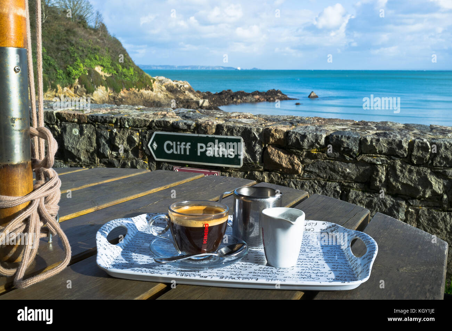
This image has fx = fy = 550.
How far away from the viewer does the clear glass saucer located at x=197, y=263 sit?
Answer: The distance from the camera to the clear glass saucer located at x=197, y=263 is 76.2 cm.
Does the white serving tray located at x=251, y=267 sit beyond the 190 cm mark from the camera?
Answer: No
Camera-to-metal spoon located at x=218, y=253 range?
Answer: The depth of the metal spoon located at x=218, y=253 is 78.1 cm.
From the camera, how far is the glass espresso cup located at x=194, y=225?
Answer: The glass espresso cup located at x=194, y=225 has a depth from the camera of 75.4 cm.
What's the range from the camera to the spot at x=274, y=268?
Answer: The estimated depth of the spot at x=274, y=268 from the camera is 76.6 cm.
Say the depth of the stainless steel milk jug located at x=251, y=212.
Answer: The distance from the camera to the stainless steel milk jug located at x=251, y=212 is 82.3 cm.
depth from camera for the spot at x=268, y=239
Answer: The distance between the lens and the spot at x=268, y=239 is 76.2 cm.
